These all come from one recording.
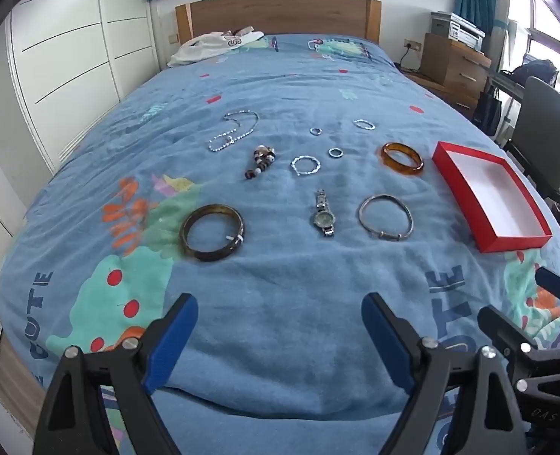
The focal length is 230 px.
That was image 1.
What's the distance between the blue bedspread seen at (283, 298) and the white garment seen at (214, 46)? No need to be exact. 60in.
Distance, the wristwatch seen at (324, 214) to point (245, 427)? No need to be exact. 9in.
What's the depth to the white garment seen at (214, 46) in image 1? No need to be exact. 42in.
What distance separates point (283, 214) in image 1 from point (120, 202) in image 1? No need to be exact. 10in.
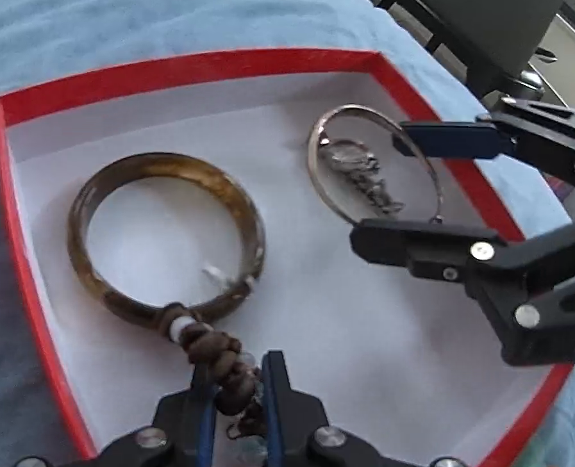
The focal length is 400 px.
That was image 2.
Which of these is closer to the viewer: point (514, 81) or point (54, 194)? Point (54, 194).
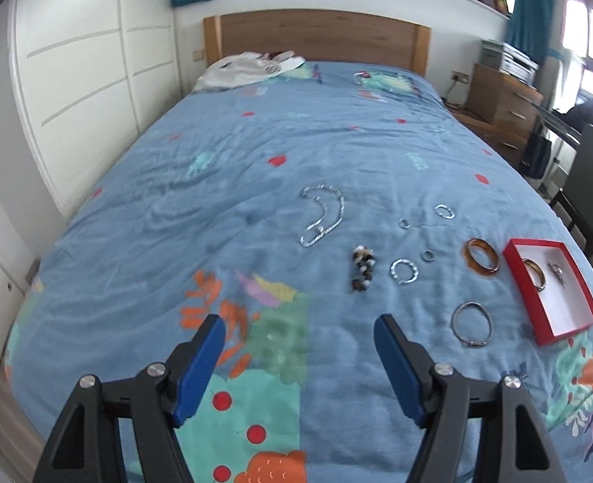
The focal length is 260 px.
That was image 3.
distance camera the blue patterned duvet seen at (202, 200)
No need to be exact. 18in.
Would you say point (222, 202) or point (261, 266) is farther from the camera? Point (222, 202).
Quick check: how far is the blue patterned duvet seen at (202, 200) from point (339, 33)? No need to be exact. 64in.
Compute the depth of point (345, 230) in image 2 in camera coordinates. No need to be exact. 7in.
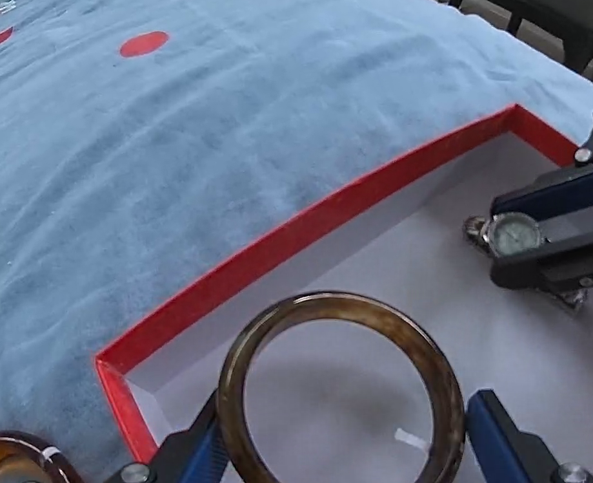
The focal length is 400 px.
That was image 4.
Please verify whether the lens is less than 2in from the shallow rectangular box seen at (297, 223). No.
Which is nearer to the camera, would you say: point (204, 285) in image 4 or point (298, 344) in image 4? Point (204, 285) in image 4.
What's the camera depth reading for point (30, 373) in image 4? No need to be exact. 5in.
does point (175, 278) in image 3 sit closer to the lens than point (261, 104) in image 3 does Yes.
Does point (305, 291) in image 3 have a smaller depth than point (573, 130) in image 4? No.
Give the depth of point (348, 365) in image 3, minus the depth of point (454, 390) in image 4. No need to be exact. 6in.
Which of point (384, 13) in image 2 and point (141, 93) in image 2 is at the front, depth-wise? Point (141, 93) in image 2.
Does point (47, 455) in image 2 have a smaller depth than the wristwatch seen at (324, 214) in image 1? Yes.
